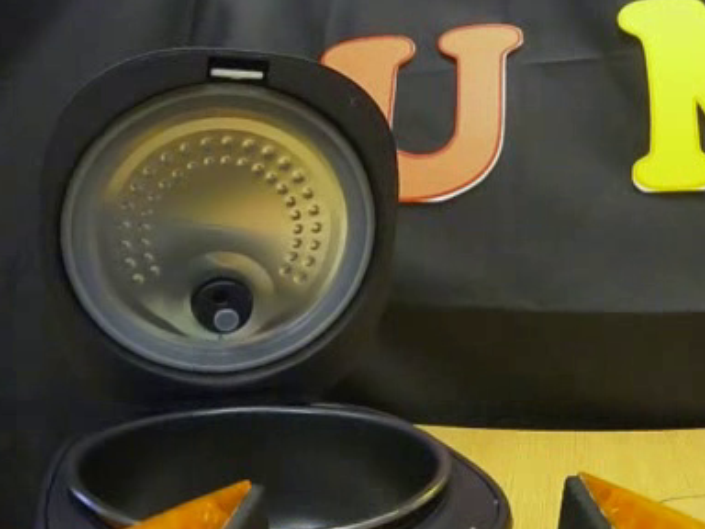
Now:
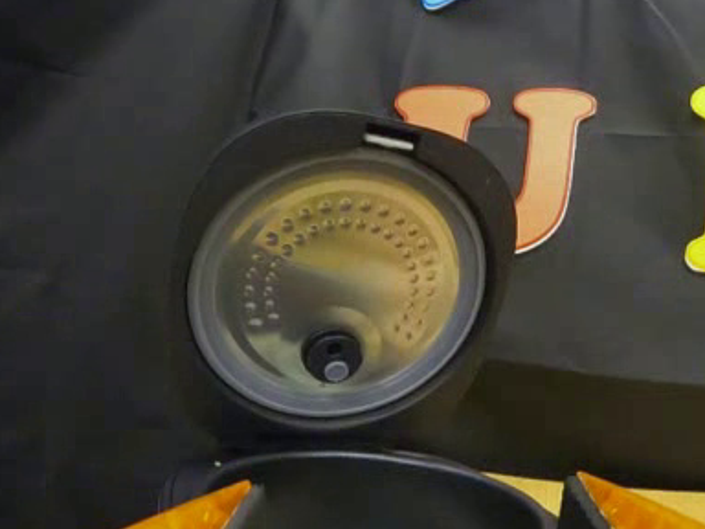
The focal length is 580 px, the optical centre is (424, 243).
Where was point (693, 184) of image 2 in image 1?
[631, 103]
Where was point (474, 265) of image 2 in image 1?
[358, 195]
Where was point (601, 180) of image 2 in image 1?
[536, 111]
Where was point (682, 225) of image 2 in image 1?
[625, 145]
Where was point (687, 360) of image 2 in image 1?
[649, 289]
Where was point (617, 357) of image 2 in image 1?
[574, 292]
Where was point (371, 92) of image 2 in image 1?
[297, 56]
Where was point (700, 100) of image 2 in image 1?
[627, 17]
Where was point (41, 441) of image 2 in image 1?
[20, 442]
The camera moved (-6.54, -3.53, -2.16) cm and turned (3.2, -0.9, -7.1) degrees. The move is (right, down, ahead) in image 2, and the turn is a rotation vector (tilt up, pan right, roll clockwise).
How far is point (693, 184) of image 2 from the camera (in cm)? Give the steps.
Same point in image 1: (631, 103)
Lens distortion: too large to triangulate
Depth ≈ 69.8 cm
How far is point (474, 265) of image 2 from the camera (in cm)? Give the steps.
Same point in image 1: (358, 195)
Lens distortion: too large to triangulate
Depth ≈ 38.3 cm
